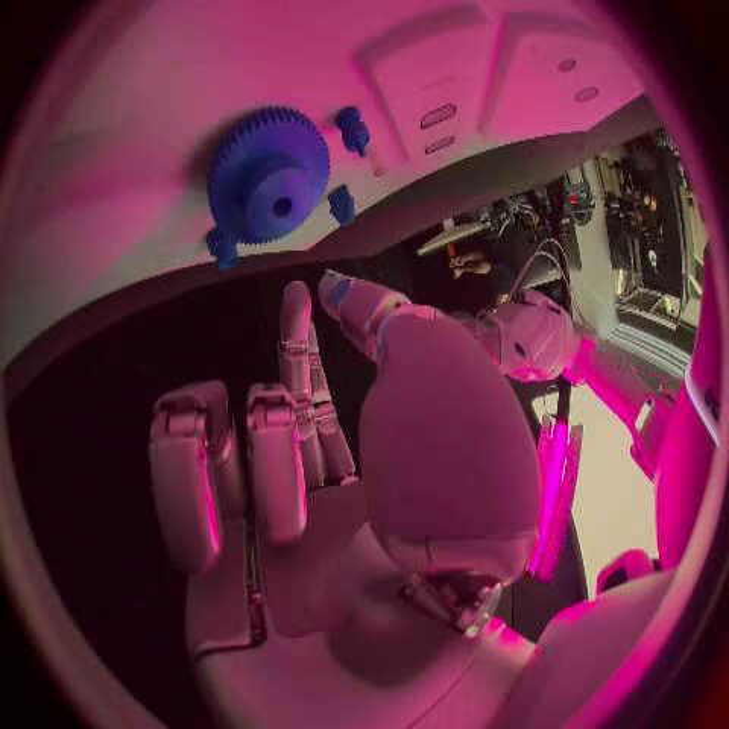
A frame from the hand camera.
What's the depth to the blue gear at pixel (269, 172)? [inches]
2.4
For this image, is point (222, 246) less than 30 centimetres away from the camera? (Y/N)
Y
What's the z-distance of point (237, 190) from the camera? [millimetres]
64
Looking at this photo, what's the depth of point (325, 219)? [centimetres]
19.5
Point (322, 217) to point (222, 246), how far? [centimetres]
11.1
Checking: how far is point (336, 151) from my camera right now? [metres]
0.099
